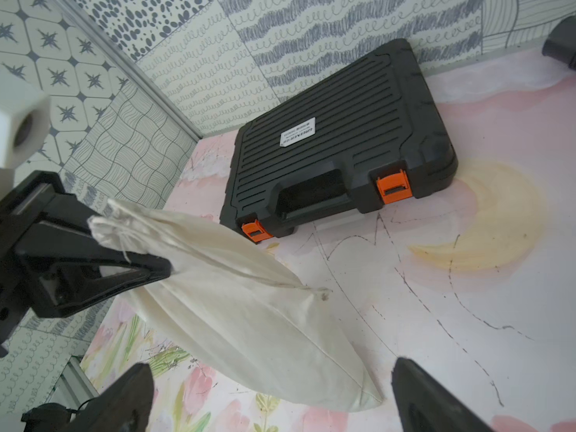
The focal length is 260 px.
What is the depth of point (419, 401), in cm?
8.0
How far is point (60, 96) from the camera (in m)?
0.661
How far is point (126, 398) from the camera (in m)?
0.080
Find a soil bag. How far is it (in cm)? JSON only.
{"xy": [244, 322], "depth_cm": 19.9}
